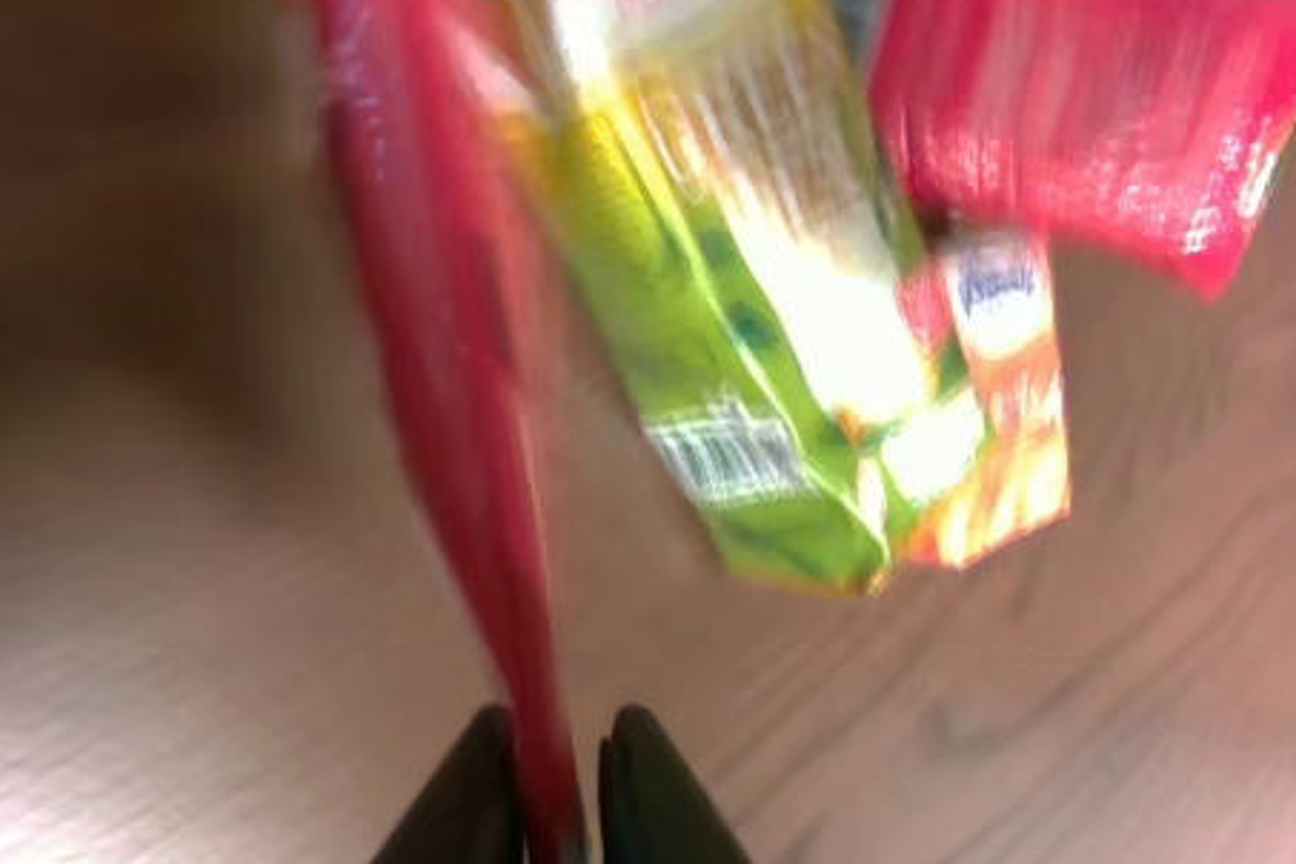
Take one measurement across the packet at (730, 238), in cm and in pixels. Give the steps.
True size ≈ 6.1 cm
Edge pixels: (585, 295), (889, 177)
Apparent size = √((889 − 585)² + (295 − 177)²) = 326 px
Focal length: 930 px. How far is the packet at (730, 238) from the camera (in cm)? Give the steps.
Depth = focal length × true size / apparent size = 930 × 6.1 / 326 = 17.4 cm
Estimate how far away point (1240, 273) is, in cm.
38.3
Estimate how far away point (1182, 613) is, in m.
0.36
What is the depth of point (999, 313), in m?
0.23
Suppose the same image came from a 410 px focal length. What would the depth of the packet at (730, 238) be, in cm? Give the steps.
Depth = focal length × true size / apparent size = 410 × 6.1 / 326 = 7.7 cm
